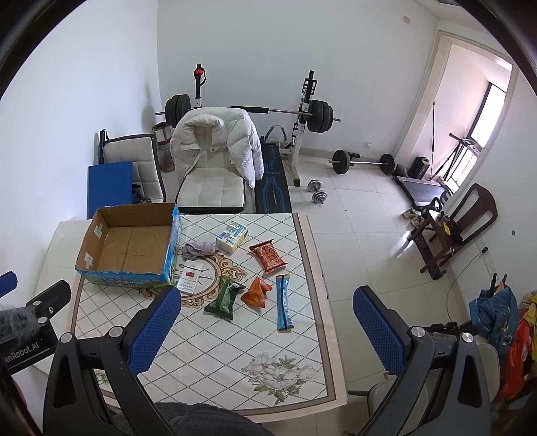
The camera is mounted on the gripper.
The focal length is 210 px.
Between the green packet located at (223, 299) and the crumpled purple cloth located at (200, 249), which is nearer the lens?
the green packet

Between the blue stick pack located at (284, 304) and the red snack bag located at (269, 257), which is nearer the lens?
the blue stick pack

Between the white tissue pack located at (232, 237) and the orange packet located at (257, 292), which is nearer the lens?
the orange packet

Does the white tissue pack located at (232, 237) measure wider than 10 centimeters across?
no

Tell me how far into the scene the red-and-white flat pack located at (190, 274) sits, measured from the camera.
around 57.5 centimeters

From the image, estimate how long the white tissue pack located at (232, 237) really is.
around 10.2 centimeters

